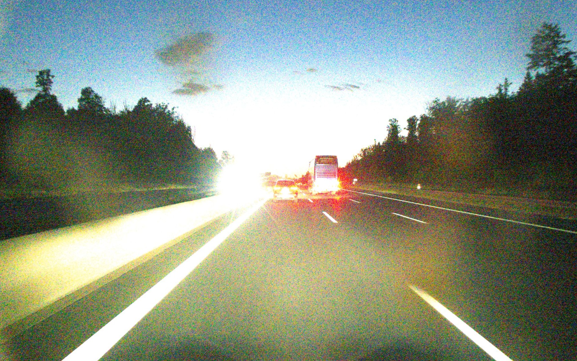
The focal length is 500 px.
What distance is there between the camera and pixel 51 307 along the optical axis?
590cm

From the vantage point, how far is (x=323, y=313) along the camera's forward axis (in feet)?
19.0

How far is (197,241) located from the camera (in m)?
12.4

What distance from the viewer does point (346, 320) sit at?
218 inches

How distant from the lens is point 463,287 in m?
7.21

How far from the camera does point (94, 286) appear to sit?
23.3ft

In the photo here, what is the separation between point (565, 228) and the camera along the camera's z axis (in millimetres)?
16330

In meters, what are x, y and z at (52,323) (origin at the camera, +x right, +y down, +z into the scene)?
(-2.49, 1.43, 5.30)

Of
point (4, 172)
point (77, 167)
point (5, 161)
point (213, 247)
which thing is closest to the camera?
point (213, 247)

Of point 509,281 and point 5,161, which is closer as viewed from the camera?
point 509,281

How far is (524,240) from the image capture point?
42.4 ft

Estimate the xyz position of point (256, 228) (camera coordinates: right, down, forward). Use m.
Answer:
(-1.02, 1.45, 15.96)

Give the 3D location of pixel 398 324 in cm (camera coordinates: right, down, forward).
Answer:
(119, 148, 536)

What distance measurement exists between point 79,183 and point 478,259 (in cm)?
5719

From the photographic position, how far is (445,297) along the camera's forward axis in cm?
654

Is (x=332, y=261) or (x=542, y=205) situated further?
(x=542, y=205)

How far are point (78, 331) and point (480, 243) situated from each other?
10.1 m

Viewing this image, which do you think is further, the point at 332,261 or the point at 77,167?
the point at 77,167

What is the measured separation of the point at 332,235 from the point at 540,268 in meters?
6.04

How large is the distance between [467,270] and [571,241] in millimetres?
6178

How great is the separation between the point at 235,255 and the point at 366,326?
5.05m

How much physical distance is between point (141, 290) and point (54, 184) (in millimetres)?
51313

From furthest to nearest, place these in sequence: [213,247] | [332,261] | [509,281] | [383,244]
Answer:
[383,244], [213,247], [332,261], [509,281]
